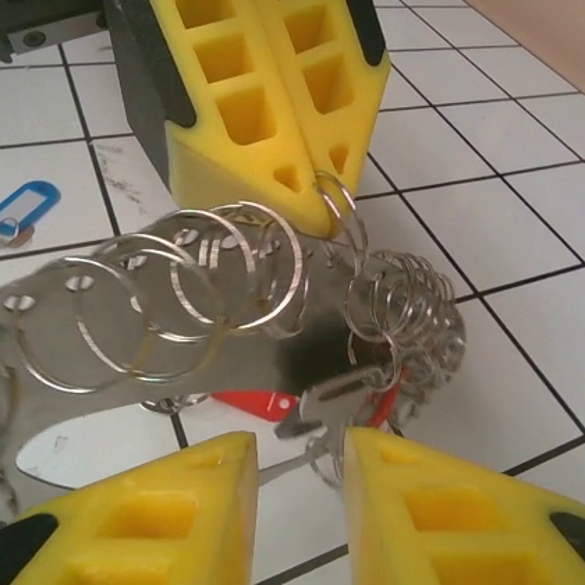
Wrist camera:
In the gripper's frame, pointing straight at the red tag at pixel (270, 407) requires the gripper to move down.
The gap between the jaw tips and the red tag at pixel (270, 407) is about 173 mm.
